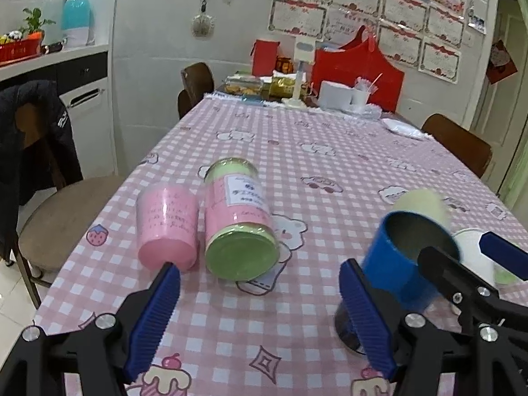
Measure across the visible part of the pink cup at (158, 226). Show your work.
Actual size ≈ 5.8 cm
Opposite edges: (136, 226), (198, 227)
Apparent size = √((198 − 136)² + (227 − 226)²) = 62 px
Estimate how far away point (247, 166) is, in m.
0.327
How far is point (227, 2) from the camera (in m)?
1.116
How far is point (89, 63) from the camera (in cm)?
109.4
